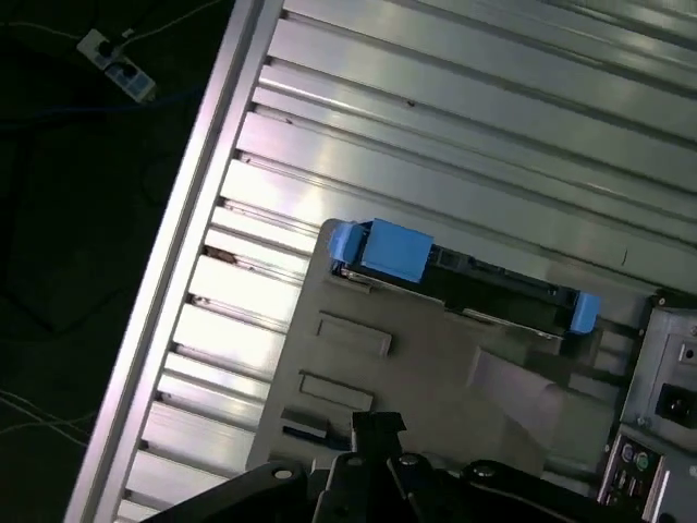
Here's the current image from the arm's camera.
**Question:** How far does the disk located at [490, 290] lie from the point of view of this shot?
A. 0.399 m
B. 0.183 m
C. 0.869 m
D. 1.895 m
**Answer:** B. 0.183 m

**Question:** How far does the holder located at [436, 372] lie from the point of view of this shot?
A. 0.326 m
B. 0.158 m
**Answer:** A. 0.326 m

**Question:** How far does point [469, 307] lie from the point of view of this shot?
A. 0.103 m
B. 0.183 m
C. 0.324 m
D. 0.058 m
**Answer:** B. 0.183 m

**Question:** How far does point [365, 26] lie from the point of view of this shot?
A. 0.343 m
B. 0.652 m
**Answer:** A. 0.343 m

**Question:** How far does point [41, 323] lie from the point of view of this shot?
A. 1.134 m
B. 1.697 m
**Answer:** A. 1.134 m

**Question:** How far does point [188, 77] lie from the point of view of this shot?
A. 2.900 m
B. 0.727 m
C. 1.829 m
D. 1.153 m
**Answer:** D. 1.153 m

